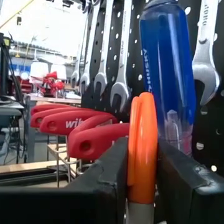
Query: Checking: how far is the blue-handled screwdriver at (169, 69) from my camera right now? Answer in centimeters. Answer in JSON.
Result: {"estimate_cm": 10.8}
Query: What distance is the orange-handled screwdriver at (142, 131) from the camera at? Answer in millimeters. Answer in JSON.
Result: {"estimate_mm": 91}
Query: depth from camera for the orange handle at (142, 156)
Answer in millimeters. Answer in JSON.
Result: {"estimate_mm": 89}
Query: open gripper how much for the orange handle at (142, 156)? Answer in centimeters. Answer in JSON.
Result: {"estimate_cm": 1.3}
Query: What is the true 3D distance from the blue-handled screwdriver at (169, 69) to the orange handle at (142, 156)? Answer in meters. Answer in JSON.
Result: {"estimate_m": 0.049}
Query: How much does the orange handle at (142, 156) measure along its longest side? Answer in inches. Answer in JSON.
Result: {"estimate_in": 2.0}
